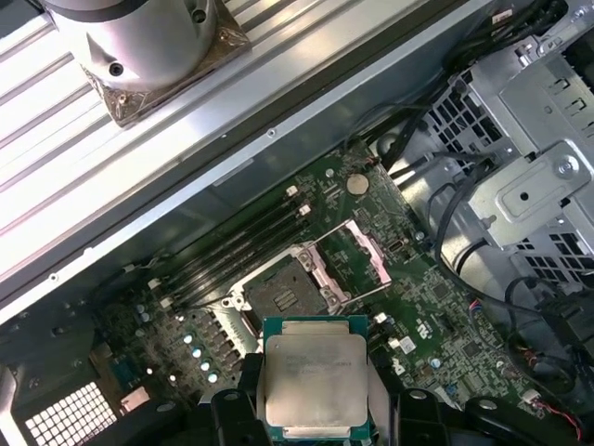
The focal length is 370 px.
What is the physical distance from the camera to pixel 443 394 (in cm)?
32.0

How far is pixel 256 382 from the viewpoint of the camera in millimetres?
129

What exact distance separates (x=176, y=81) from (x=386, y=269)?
0.28 m

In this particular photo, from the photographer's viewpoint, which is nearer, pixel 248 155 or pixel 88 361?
pixel 248 155

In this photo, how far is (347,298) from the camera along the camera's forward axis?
1.062 feet

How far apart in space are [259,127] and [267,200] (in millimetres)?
148

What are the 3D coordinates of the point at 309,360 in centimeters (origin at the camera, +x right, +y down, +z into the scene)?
(0.6, 5.6, 15.4)

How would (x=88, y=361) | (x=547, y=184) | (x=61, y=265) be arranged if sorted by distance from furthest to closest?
(x=88, y=361), (x=547, y=184), (x=61, y=265)

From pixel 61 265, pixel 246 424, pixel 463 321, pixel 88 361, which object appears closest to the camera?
pixel 246 424

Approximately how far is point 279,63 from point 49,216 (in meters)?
0.28

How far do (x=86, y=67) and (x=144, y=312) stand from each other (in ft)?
0.79

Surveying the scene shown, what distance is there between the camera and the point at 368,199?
0.34 metres

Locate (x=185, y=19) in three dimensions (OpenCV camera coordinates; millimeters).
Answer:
(-97, -185, 324)

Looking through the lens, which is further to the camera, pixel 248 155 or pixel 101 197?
pixel 101 197

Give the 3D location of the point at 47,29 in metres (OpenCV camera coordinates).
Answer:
(-0.263, -0.210, 0.387)

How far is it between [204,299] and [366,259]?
5.99 inches

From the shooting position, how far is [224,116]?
14.74 inches

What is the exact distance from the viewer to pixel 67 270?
0.19 m

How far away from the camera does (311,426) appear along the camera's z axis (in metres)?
0.15

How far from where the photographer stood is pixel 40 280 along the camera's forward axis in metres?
0.19

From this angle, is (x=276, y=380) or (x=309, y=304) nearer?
(x=276, y=380)

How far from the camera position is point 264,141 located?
196 mm

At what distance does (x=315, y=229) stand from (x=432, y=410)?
0.24 metres
